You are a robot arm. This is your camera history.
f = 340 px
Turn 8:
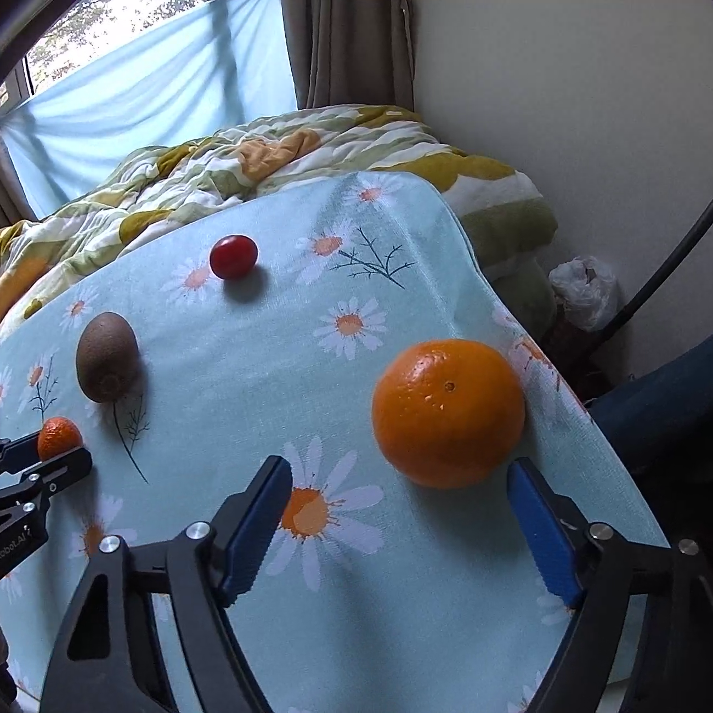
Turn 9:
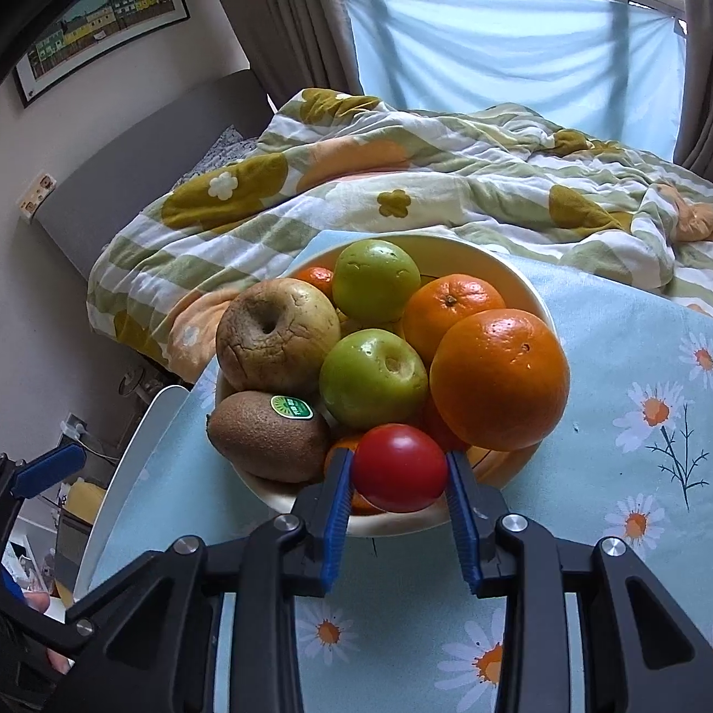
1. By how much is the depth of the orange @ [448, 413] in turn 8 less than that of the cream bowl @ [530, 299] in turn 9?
7.4 cm
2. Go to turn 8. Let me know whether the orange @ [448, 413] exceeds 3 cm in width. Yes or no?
yes
